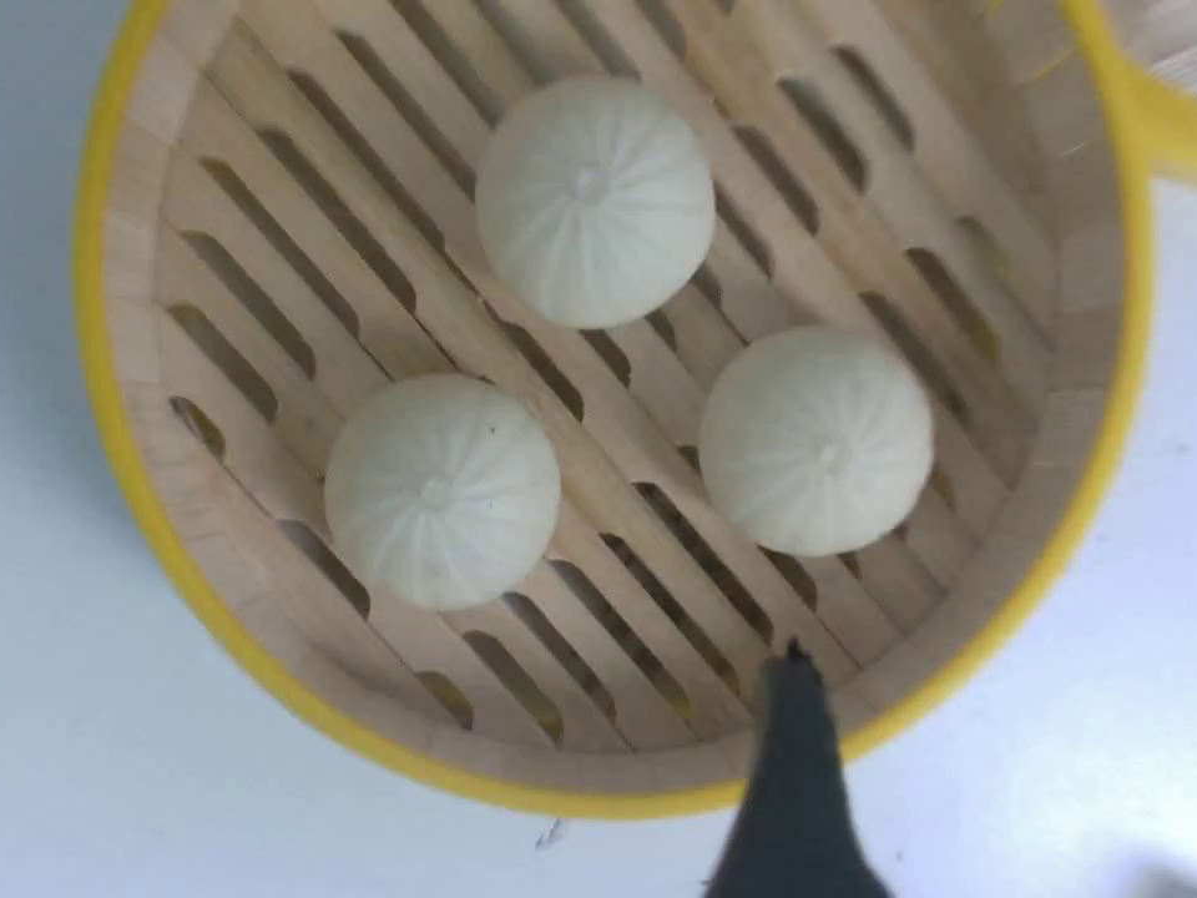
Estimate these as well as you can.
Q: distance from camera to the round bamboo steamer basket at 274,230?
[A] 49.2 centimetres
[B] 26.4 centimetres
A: B
